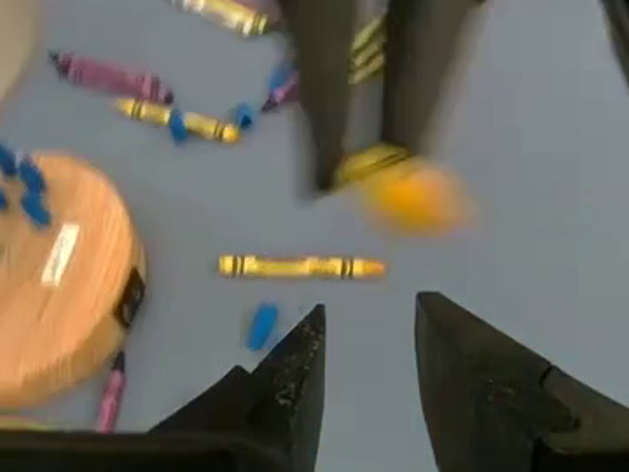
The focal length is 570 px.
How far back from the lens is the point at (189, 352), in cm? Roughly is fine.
30 cm.

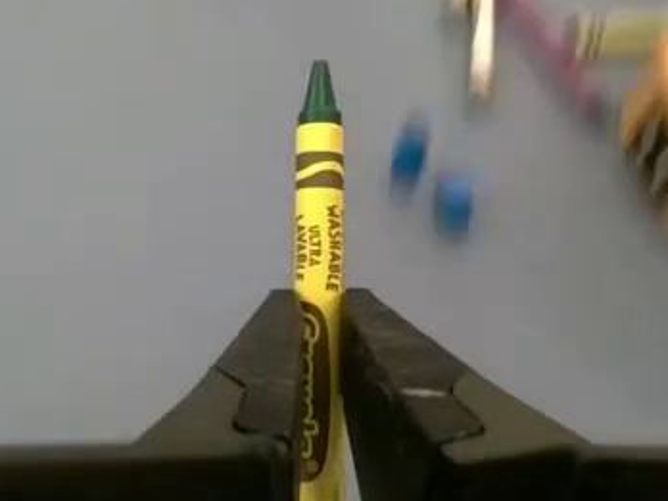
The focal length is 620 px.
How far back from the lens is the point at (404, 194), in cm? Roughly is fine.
22 cm.

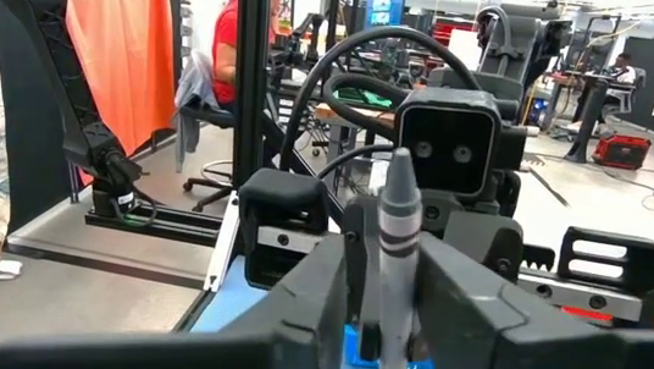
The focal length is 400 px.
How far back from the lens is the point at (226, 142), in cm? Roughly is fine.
366 cm.

